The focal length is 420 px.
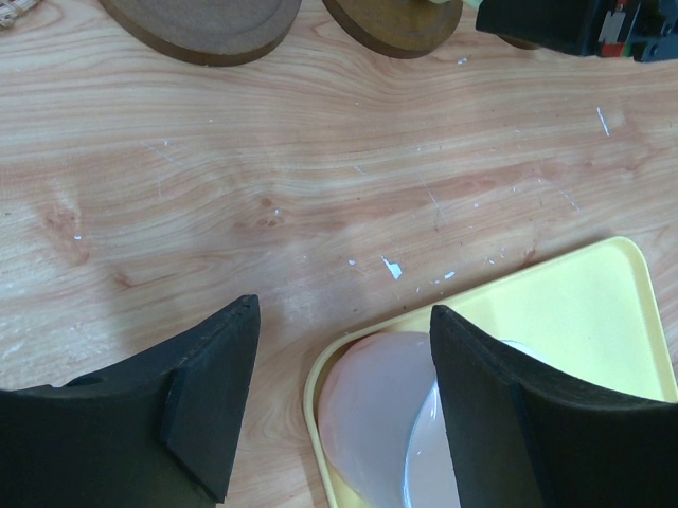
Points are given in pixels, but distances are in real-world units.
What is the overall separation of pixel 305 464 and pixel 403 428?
0.10 m

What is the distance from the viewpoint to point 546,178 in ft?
1.03

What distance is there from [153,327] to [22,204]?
0.07 m

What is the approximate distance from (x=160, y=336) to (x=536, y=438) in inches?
6.73

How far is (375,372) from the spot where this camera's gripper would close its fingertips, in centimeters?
4.4

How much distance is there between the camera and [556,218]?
31.6 centimetres

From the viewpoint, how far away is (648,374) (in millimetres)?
343

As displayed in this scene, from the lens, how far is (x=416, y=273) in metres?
0.26

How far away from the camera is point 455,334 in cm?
11.5

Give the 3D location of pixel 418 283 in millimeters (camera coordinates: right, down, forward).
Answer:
(45, 16, 256)

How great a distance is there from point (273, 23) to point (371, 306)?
16.3 cm

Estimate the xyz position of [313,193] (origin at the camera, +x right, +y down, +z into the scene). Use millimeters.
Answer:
(-18, -36, 231)

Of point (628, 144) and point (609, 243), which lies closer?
point (609, 243)

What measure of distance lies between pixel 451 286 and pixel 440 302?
0.065 feet

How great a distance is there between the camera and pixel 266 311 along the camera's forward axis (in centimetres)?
21.3

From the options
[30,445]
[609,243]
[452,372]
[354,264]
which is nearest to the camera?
[30,445]

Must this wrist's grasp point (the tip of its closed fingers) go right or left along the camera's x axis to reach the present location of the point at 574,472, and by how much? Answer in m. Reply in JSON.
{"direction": "right", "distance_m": 0.033}

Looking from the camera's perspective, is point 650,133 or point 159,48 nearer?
point 159,48

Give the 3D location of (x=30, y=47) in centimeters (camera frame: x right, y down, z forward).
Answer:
(-13.8, -9.2, 17.9)

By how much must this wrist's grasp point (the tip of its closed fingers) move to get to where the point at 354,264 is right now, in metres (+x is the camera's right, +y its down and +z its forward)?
(0.006, -0.015, 0.089)

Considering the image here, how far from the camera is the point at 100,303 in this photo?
0.18m

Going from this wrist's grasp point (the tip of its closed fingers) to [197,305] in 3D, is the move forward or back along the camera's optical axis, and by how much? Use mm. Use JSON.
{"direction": "forward", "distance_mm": 50}

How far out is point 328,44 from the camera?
0.800 ft

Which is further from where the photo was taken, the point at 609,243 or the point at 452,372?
the point at 609,243

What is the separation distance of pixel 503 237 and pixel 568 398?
9.35 inches

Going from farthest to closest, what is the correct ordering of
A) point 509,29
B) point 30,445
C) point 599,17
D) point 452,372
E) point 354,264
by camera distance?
point 354,264 > point 509,29 > point 599,17 > point 452,372 > point 30,445

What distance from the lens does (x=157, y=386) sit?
0.234 ft
